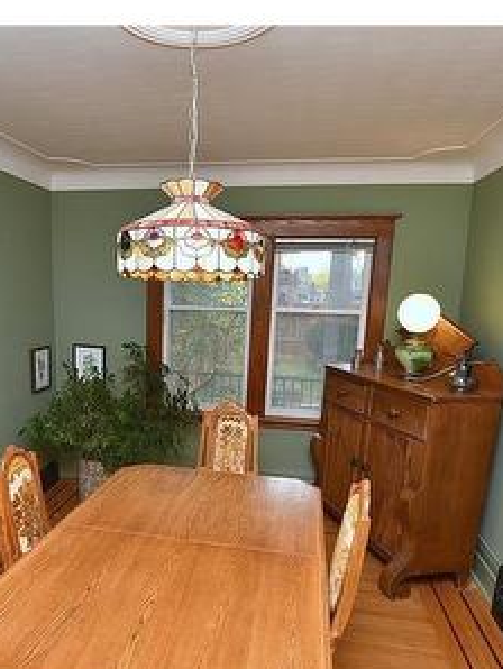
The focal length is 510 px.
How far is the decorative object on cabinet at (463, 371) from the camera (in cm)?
262.5
